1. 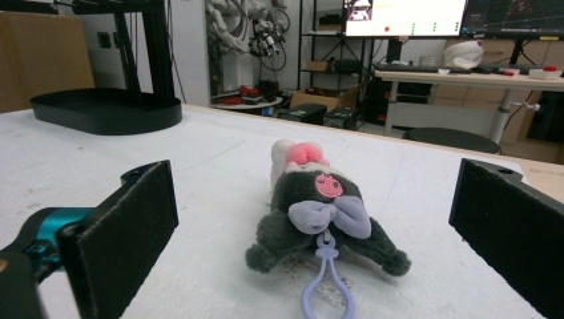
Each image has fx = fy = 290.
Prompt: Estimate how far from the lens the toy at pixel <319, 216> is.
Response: approximately 0.16 metres

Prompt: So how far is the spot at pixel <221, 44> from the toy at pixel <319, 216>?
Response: approximately 2.98 metres

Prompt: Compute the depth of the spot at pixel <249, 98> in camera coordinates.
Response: approximately 2.97 metres

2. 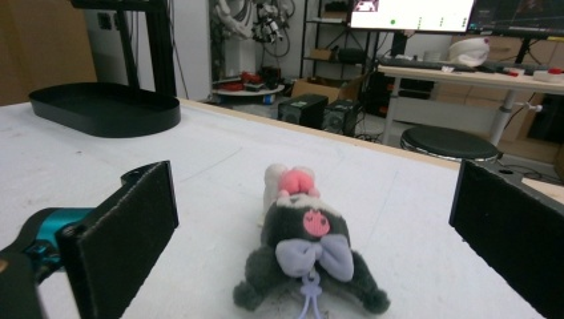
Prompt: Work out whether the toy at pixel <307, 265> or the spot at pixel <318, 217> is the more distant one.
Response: the spot at pixel <318, 217>

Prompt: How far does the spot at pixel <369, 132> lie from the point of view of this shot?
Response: approximately 2.21 metres

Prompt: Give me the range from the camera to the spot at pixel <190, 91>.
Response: approximately 2.37 metres

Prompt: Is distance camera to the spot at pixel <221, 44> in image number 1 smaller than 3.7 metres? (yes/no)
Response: yes

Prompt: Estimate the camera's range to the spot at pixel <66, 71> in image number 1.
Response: approximately 1.71 metres

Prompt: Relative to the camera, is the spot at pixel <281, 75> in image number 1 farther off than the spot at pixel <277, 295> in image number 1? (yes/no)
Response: yes

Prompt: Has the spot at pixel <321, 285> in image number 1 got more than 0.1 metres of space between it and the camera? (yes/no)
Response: yes

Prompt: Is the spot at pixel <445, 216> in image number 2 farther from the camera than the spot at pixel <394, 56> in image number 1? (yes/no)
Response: no

